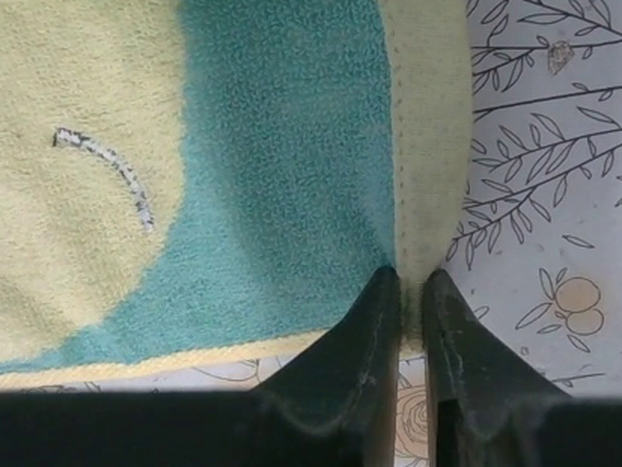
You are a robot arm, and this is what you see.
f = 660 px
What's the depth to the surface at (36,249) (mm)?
166 millimetres
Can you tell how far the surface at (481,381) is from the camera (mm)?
80 millimetres
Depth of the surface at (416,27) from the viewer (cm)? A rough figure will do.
12 centimetres
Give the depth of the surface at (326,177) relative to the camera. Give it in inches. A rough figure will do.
6 inches
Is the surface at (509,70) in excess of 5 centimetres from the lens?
yes
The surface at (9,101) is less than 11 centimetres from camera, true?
no
